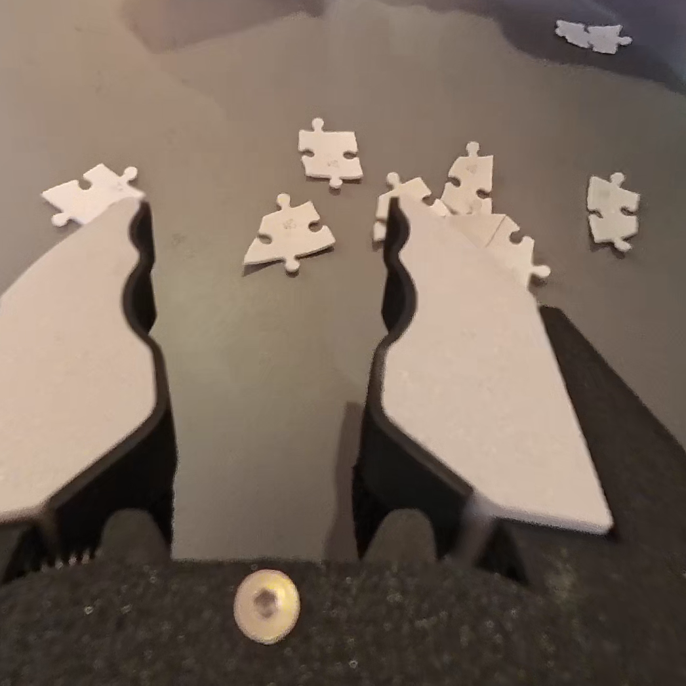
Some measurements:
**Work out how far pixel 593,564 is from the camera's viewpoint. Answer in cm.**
6.6 centimeters

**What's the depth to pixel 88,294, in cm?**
8.8 centimeters

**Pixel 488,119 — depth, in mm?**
268 millimeters

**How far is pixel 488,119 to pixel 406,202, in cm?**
18.3 centimeters

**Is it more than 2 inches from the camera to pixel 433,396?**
yes

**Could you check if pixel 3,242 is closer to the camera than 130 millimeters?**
no

